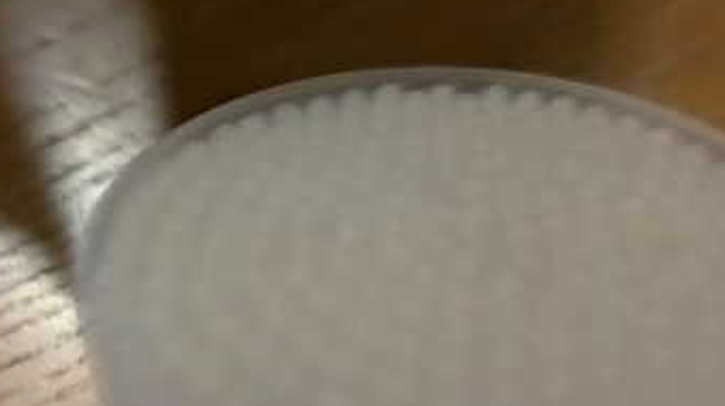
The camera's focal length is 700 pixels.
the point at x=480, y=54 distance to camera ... 104 millimetres
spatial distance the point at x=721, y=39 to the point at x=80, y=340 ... 115 millimetres
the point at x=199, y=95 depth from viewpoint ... 97 millimetres
